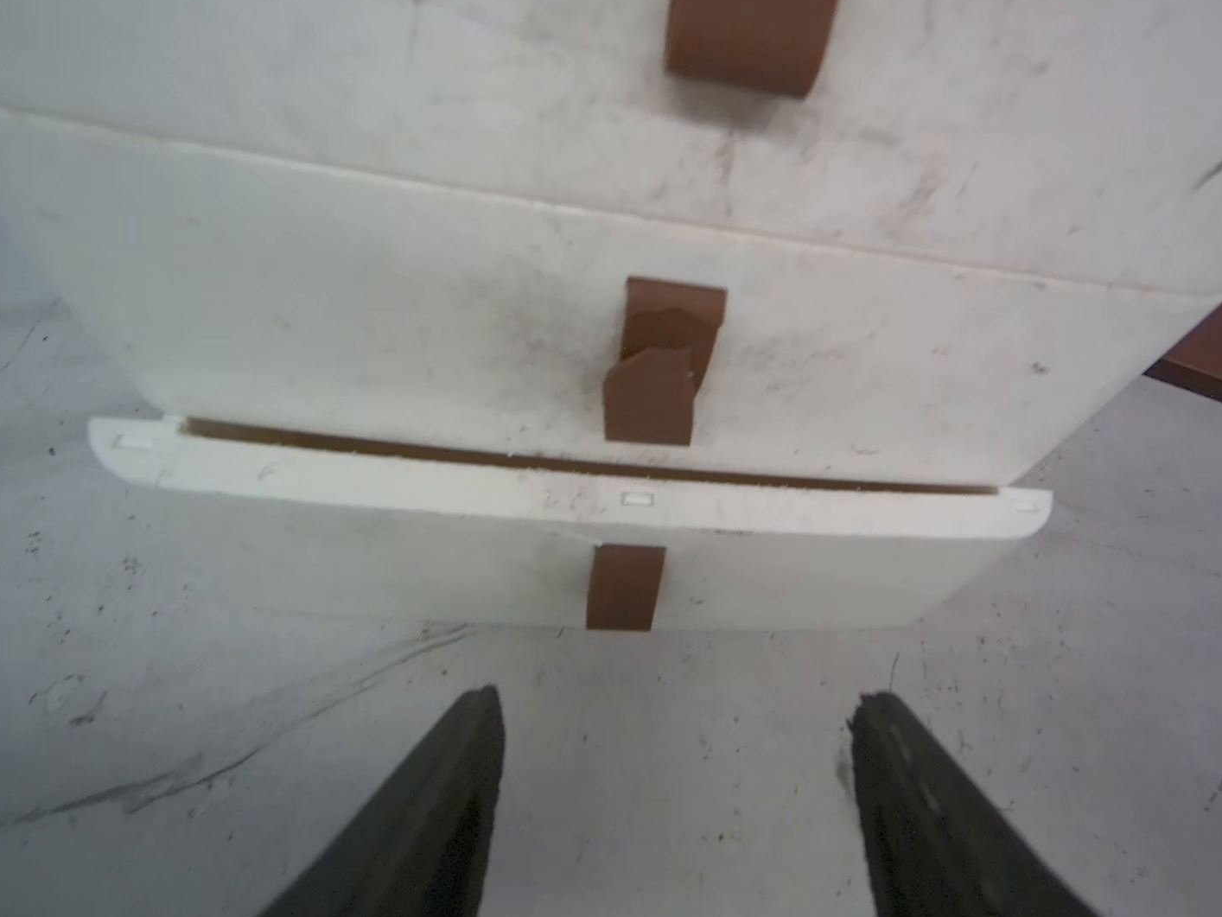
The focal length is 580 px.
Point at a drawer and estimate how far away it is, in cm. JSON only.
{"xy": [292, 296], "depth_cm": 11.0}
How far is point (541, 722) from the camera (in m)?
0.19
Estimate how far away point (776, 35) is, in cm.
7.4
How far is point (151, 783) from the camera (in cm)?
16.1
